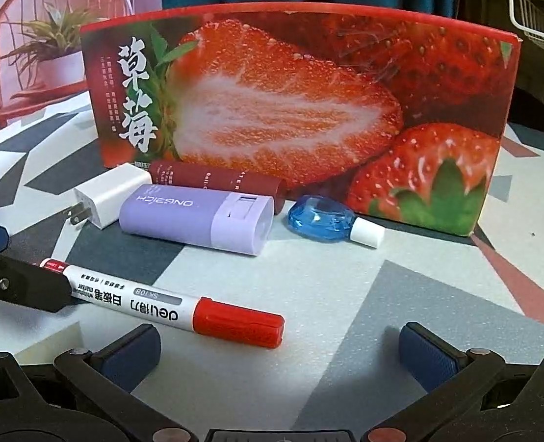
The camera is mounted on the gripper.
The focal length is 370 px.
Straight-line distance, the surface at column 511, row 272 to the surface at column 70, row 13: 105.3 centimetres.
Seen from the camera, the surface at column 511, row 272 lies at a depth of 18.2 centimetres.
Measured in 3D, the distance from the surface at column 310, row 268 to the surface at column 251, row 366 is 6.7 centimetres.
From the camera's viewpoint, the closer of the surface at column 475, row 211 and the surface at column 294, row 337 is the surface at column 294, row 337.
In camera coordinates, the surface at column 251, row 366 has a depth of 14.2 centimetres.
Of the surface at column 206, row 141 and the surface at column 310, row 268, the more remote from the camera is the surface at column 206, row 141.
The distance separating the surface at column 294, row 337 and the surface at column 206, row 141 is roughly 14.9 centimetres.
